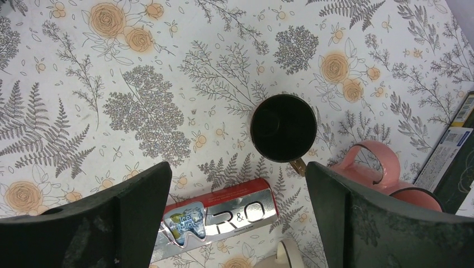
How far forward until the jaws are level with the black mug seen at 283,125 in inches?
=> The black mug seen at 283,125: 4.9in.
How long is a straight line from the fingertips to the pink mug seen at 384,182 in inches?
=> Approximately 6.5in.
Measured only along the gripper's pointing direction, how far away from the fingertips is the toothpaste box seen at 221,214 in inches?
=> About 1.2in.
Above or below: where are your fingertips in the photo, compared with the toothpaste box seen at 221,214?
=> The fingertips appear above the toothpaste box seen at 221,214 in the photo.
